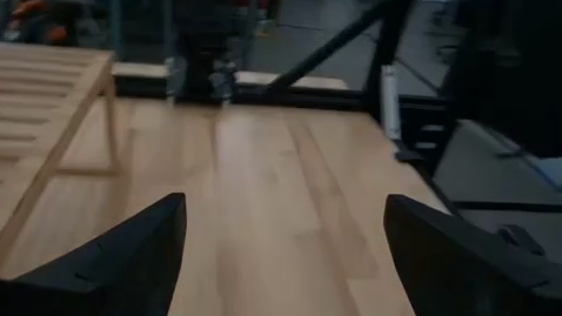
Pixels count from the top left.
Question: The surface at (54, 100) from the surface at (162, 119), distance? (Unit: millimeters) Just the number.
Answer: 346

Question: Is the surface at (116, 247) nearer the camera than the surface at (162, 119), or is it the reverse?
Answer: surface at (116, 247)

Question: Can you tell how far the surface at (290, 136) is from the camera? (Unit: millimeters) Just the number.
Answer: 683

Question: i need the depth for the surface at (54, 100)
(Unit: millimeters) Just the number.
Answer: 317

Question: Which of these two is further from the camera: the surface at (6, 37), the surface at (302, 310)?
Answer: surface at (6, 37)

